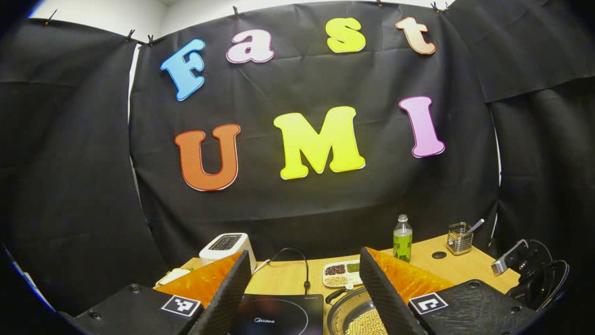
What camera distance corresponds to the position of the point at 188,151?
2.748 feet

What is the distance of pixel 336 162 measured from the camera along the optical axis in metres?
0.80

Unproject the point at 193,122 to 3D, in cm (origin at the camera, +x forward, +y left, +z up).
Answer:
(83.9, 45.3, 21.3)

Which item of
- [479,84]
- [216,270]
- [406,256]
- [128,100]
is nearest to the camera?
[216,270]

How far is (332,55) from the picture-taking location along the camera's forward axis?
31.08 inches

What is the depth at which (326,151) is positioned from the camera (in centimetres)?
80.7

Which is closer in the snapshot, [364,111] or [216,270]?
[216,270]

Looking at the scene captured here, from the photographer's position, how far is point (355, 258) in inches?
26.26

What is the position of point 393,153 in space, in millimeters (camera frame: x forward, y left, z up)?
(781, -371, 58)

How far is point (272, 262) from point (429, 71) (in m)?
1.13

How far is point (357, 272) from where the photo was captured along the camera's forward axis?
567mm

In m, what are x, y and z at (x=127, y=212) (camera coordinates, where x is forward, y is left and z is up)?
(0.705, 0.740, -0.227)

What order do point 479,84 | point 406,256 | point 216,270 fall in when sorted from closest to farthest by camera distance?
point 216,270, point 406,256, point 479,84

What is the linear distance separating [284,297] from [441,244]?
21.80 inches

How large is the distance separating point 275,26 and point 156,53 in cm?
69.0

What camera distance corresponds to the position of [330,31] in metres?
0.79

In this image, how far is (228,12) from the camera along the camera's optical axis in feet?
2.78

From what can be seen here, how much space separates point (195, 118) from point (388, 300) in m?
0.95

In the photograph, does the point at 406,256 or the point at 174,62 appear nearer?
the point at 406,256

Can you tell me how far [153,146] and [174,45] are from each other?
620 mm

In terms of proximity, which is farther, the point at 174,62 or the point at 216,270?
the point at 174,62

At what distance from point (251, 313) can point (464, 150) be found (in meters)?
1.01

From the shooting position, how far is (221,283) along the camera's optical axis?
0.10m
